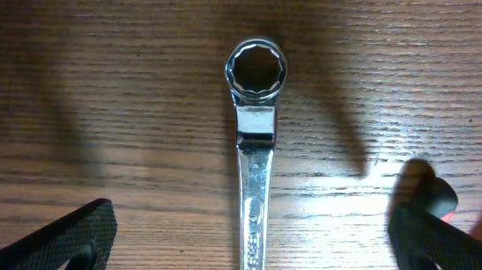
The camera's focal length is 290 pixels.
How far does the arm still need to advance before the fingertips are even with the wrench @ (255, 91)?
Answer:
0.6 inches.
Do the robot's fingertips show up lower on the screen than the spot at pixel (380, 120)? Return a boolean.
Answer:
True.
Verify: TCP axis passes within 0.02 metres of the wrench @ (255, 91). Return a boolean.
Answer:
False
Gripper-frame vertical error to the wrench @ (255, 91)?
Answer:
1.5 inches up.
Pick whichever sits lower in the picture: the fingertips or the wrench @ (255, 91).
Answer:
The fingertips.
